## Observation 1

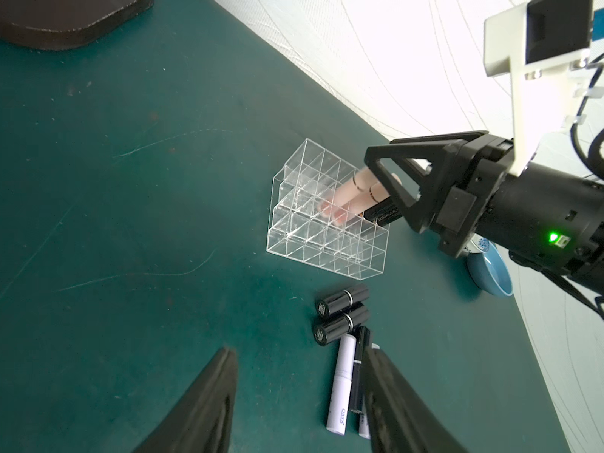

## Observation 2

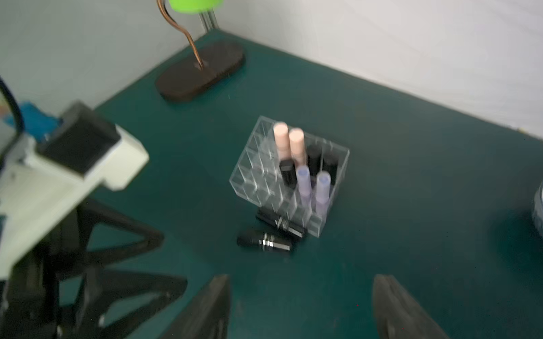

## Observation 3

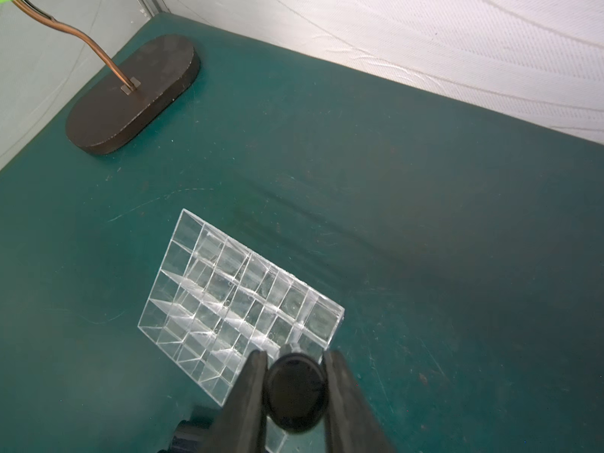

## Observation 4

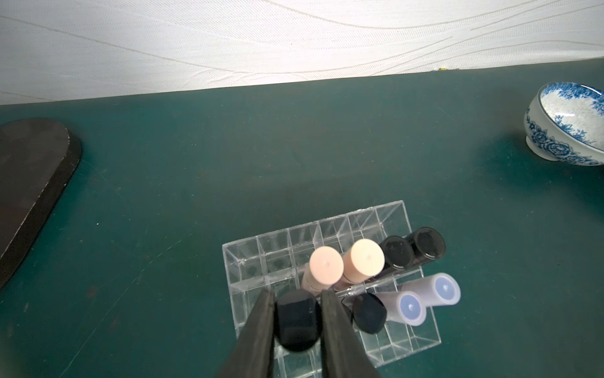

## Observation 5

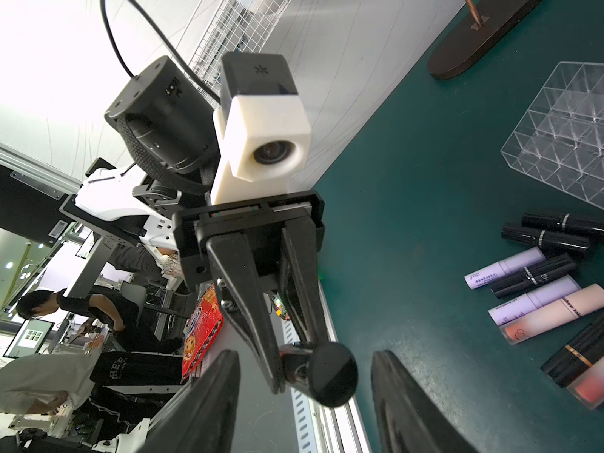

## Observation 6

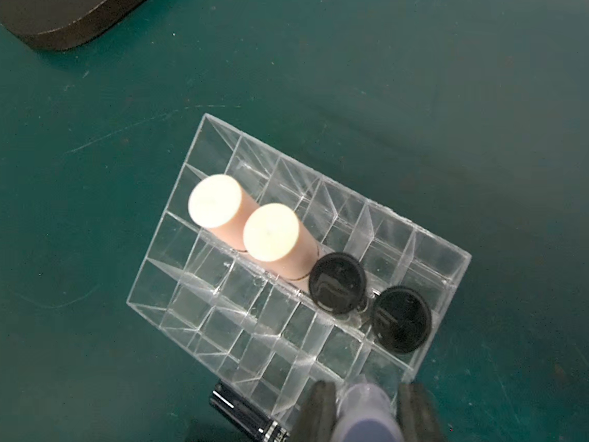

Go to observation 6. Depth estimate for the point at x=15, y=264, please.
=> Somewhere near 28.6 cm.
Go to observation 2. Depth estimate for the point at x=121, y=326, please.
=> Roughly 17.1 cm.
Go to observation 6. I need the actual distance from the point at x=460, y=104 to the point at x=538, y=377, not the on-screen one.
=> That's roughly 17.3 cm.
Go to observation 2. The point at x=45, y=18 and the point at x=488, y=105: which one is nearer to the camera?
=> The point at x=488, y=105 is nearer.
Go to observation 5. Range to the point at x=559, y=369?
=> The point at x=559, y=369 sits about 24.1 cm away.
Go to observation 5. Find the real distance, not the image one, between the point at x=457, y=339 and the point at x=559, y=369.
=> My estimate is 9.3 cm.
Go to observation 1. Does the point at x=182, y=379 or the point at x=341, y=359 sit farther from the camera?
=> The more distant is the point at x=341, y=359.
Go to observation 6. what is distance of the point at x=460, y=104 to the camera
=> Looks like 23.6 cm.
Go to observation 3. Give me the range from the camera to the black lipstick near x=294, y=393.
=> Roughly 7.6 cm.
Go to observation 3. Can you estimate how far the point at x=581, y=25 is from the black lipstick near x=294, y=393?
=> Close to 33.7 cm.
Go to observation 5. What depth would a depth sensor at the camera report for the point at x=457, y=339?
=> I'd say 32.1 cm.
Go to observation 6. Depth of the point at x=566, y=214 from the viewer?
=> Looks like 19.2 cm.
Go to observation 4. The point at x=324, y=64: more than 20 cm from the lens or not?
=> Yes.
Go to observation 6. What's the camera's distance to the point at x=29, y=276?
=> Around 28.0 cm.
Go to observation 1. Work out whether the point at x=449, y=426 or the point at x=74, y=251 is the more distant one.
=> Probably the point at x=449, y=426.
